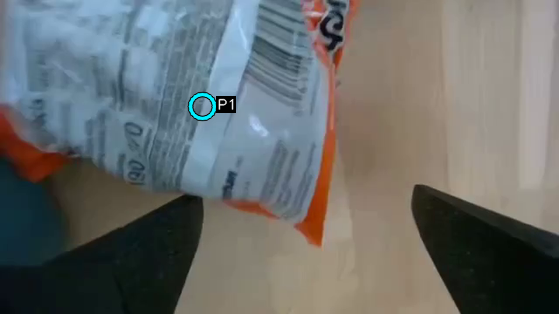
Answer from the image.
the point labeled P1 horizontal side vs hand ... left
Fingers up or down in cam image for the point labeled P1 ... up
